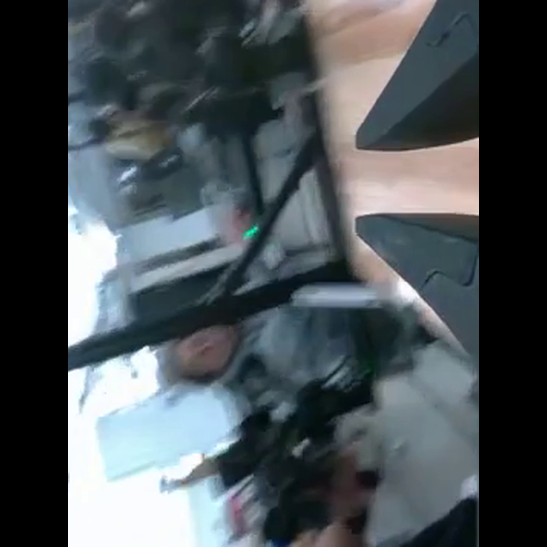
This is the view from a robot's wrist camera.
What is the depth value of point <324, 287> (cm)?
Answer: 80.6 cm
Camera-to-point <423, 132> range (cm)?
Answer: 8.8 cm
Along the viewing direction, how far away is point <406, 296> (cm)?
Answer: 65.8 cm
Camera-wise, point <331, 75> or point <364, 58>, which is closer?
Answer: point <364, 58>
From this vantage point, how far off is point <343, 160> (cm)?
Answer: 73.1 cm
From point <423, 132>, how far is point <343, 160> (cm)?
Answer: 66.3 cm
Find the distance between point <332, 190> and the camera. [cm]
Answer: 79.7 cm
